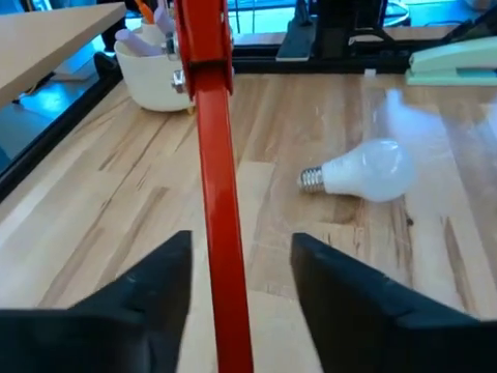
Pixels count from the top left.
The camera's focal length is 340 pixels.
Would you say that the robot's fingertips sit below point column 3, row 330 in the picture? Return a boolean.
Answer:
False
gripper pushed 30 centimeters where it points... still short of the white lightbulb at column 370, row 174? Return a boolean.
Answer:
False
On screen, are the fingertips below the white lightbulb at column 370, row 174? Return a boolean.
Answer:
True
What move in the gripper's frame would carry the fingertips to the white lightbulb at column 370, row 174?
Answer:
14.3 centimeters right, 3.5 centimeters down and 19.5 centimeters forward
